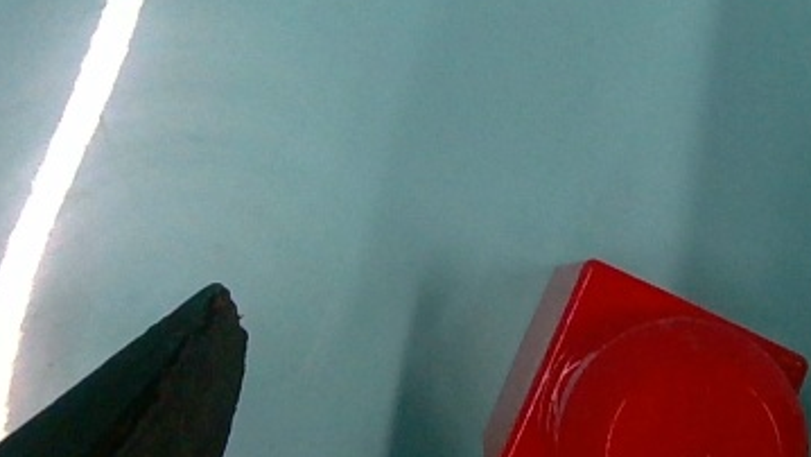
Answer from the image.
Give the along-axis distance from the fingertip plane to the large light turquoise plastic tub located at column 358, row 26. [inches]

2.3 in.

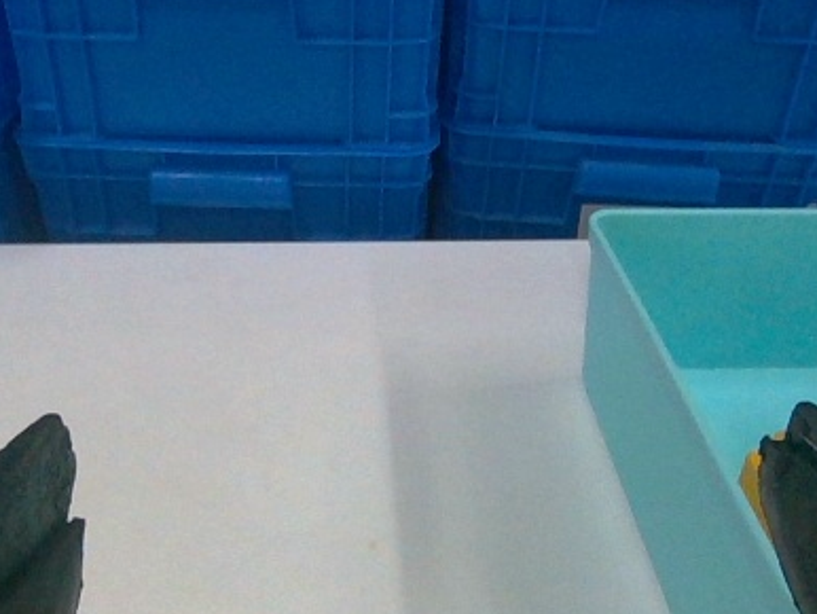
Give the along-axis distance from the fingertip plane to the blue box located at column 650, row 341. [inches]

7.9 in.

